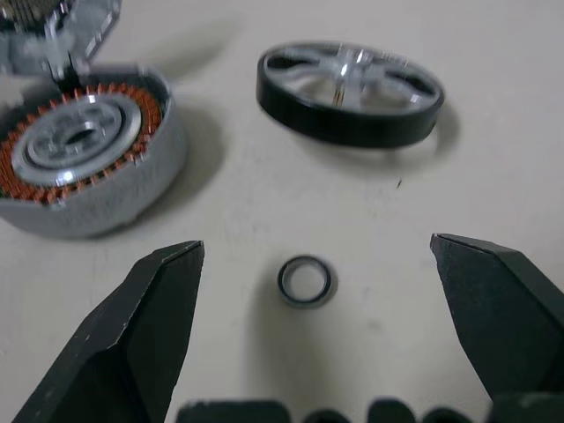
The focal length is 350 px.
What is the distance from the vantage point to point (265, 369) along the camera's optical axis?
114 mm

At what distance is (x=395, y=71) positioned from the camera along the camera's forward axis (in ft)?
0.566

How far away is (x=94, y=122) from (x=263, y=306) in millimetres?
117

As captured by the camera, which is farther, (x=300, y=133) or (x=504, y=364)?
(x=300, y=133)

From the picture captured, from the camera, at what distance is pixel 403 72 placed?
0.171 m

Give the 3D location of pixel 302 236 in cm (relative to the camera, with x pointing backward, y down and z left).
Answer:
(-14.3, 0.9, -1.0)

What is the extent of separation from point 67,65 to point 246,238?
131 millimetres

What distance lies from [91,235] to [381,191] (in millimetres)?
128

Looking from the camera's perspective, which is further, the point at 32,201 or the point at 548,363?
the point at 32,201

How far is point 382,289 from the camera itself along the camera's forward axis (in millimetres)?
125

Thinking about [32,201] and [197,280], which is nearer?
[197,280]

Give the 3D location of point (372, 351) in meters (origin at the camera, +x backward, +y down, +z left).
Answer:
(-0.113, 0.045, -0.030)

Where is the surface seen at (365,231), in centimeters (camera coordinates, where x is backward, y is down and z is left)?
(-14.2, 0.7, -3.5)

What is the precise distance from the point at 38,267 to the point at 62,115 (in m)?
0.074

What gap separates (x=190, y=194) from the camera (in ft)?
0.518

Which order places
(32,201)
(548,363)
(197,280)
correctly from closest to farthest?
(548,363), (197,280), (32,201)

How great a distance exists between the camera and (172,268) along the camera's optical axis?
0.258ft

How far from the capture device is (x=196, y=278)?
9.8cm

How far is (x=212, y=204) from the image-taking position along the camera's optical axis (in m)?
0.155

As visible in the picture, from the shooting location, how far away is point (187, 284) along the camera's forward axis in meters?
0.088

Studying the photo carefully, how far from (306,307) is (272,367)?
2.3cm

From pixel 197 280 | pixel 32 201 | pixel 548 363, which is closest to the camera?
pixel 548 363

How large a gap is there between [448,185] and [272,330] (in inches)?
3.83
